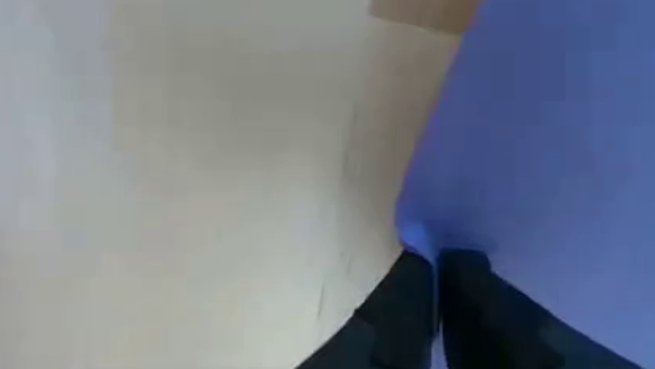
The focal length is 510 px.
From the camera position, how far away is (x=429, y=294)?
0.082 m

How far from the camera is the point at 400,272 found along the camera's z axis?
0.289ft

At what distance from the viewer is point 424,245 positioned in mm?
97

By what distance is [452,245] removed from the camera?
3.79 inches

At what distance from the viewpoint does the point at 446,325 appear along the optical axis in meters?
0.090

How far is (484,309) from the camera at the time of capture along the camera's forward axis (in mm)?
73

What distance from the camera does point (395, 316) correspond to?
0.072 metres

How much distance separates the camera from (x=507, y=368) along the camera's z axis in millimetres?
61

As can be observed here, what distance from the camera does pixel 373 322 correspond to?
71 mm
